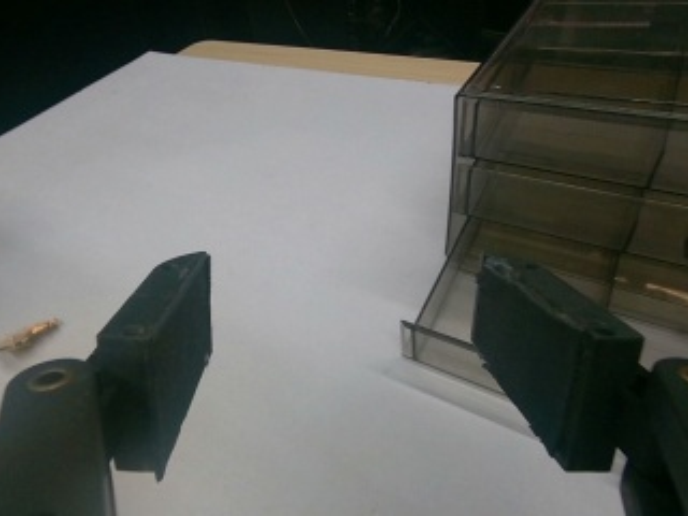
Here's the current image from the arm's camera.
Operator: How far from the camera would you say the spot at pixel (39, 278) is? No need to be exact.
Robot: ~12 inches
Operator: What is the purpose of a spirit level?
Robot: A spirit level is used to check whether a surface is perfectly horizontal or vertical.
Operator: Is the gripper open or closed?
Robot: The gripper is open.
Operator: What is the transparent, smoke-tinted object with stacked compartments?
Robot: It is a set of small plastic drawers.
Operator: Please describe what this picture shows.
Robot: The picture shows two dark gripper fingers above a white surface, with a transparent, smoke-tinted drawer unit on the right and a small brass-coloured item on the left.
